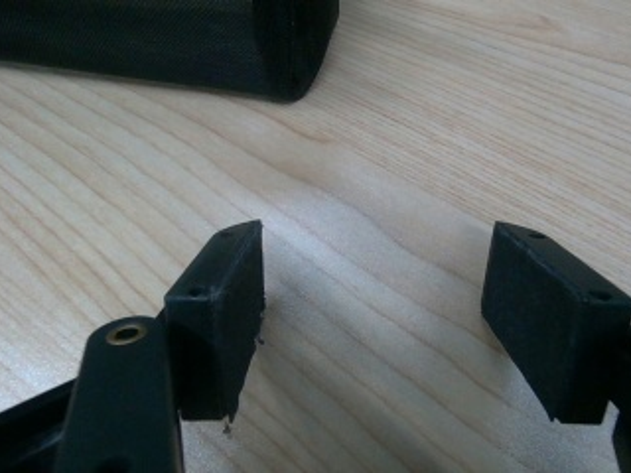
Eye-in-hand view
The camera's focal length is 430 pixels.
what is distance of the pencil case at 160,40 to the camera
5.2 inches.
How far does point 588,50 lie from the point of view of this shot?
5.8 inches.
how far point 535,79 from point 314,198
3.4 inches.
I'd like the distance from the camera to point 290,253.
4.5 inches.
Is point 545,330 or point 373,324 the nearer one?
Point 545,330.
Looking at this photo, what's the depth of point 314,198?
4.8 inches.
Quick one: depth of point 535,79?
5.6 inches.
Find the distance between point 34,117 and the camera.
5.8 inches.
